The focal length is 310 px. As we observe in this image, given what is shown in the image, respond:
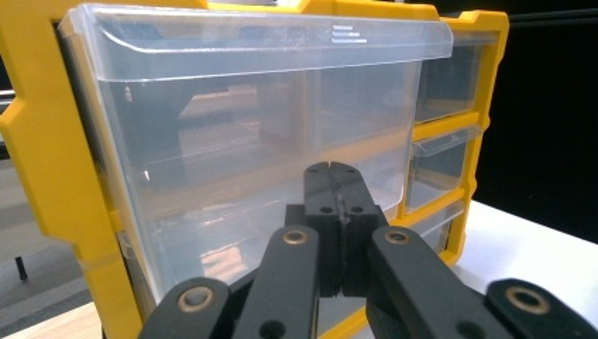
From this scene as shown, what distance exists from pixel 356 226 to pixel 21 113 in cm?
12.7

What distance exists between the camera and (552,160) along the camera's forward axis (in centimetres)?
102.9

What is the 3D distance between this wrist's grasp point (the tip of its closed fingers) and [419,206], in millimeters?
254

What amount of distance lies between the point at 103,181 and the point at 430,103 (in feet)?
0.893

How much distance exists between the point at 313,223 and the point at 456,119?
291mm

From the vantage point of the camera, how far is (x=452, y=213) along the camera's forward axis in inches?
14.44

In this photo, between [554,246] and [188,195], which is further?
[554,246]

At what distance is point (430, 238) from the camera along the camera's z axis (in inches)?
15.10

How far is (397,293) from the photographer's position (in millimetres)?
61

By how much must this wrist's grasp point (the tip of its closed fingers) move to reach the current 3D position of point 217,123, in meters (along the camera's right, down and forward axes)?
(-0.040, -0.025, 0.002)

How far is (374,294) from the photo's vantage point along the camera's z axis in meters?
0.077

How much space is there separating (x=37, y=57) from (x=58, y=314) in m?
1.568

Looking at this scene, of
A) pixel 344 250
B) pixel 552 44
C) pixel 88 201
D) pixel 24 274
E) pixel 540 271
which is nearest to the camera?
pixel 344 250

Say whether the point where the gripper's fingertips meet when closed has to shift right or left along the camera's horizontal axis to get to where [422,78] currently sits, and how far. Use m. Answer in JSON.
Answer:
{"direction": "right", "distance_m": 0.099}

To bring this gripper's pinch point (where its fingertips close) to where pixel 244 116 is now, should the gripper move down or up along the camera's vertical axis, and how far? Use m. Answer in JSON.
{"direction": "up", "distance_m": 0.029}

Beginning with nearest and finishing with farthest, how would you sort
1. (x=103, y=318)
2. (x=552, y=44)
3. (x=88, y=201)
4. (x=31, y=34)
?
(x=31, y=34)
(x=88, y=201)
(x=103, y=318)
(x=552, y=44)

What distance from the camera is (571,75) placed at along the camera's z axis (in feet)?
3.031

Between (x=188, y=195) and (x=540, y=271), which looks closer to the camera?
(x=188, y=195)

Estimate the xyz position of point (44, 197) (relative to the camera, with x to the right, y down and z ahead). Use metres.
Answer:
(-0.104, 0.011, 0.123)

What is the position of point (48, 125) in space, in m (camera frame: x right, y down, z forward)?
(-0.098, -0.017, 0.118)

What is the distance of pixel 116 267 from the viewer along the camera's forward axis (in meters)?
0.152

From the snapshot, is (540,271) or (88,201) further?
(540,271)

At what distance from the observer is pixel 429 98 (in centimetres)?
28.7

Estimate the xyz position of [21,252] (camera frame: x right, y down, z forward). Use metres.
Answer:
(-1.057, 0.314, 1.159)

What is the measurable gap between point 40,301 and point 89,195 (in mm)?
1636

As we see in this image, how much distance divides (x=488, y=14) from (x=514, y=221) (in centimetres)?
38.5

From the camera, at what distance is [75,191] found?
0.427ft
